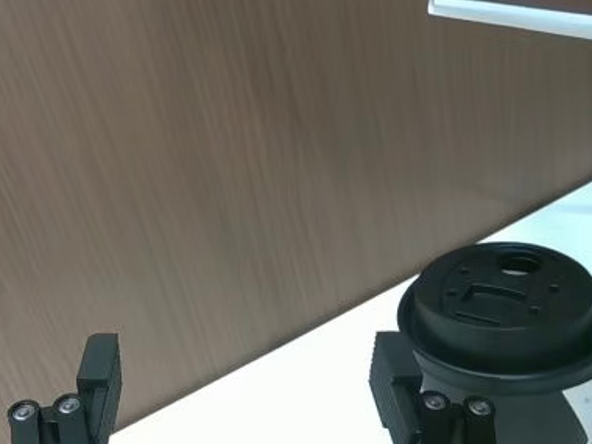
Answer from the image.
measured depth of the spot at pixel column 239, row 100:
37.5 centimeters
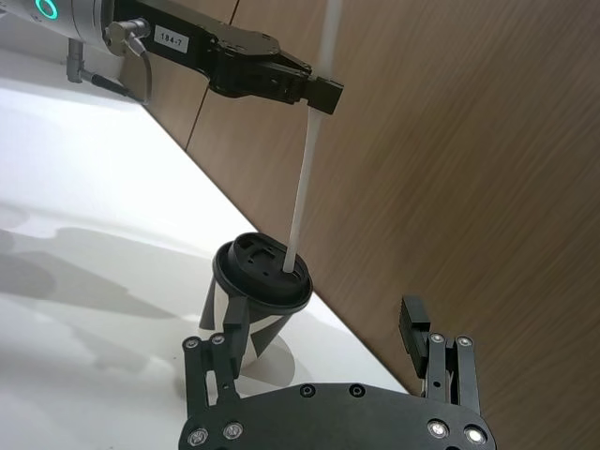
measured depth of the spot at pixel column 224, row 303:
29.5 centimeters
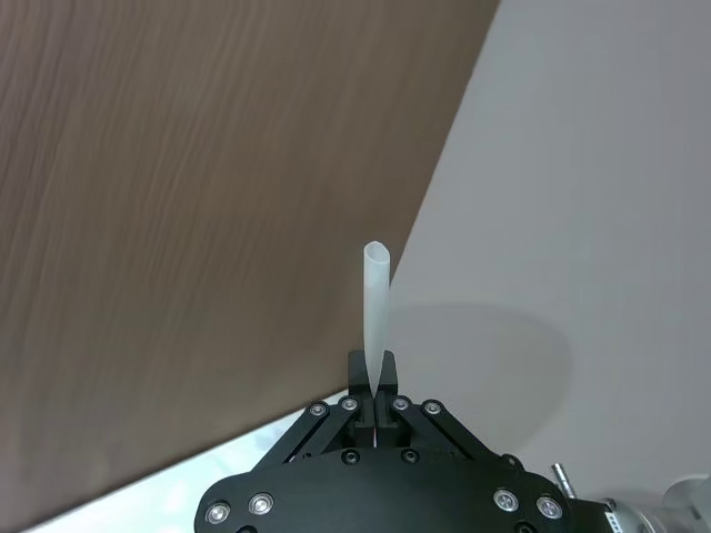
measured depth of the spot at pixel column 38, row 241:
26.3 centimeters
